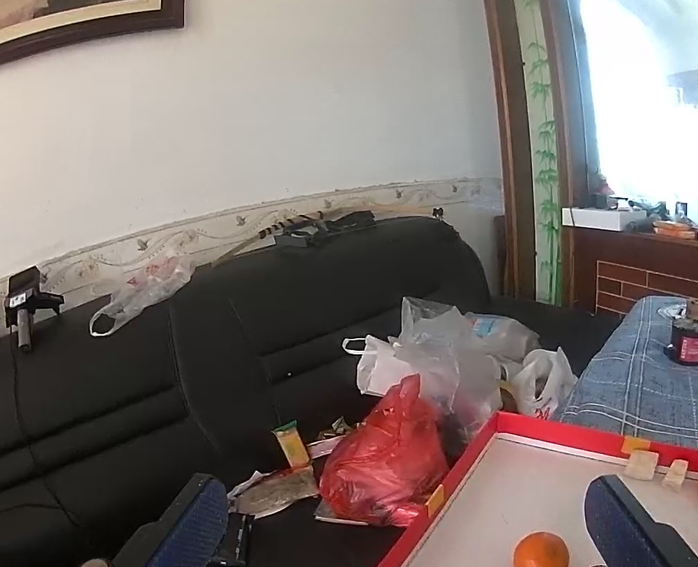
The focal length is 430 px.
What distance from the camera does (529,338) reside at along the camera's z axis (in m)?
1.105

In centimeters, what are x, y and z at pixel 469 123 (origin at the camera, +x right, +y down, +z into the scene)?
(49.0, -70.0, 171.1)

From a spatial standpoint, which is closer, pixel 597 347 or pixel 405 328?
pixel 405 328

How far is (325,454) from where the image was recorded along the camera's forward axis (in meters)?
0.933

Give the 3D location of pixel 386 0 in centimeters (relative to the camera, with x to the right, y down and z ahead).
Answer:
(10.0, -110.3, 139.8)

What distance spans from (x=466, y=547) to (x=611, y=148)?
1.550 m

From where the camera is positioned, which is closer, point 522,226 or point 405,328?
point 405,328

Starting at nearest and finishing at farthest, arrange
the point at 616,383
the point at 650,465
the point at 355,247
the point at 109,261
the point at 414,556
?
the point at 414,556
the point at 650,465
the point at 616,383
the point at 109,261
the point at 355,247

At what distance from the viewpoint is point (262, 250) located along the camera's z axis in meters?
1.158

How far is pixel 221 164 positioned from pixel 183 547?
4.021 feet

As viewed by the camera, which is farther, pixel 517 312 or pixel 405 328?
pixel 517 312

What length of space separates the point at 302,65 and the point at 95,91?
648 millimetres

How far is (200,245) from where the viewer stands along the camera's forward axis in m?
1.159

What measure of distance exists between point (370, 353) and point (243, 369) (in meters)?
0.308

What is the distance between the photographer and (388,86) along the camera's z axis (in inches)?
57.70

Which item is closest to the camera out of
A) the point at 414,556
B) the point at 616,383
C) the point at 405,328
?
the point at 414,556

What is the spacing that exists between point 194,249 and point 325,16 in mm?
892

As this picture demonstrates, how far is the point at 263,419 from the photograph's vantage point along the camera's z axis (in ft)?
3.057

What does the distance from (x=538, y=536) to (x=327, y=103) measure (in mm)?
1379

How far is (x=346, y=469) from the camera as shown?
0.664 meters

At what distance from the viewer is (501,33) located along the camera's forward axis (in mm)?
1382

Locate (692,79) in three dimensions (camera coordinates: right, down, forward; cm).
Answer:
(104.9, -73.2, 94.6)

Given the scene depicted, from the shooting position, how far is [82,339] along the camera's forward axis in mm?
806
